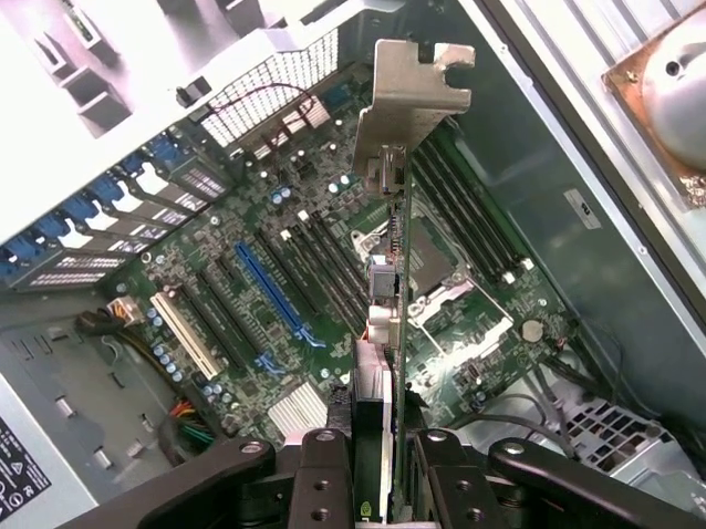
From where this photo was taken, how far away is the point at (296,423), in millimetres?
approx. 375 millimetres
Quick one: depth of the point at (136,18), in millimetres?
approx. 395 millimetres
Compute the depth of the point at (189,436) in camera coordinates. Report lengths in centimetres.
approx. 33.6 centimetres
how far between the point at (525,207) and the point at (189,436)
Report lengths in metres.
approx. 0.322 metres
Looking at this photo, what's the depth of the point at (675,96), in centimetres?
approx. 39.1 centimetres
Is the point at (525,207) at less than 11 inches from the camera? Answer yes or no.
no
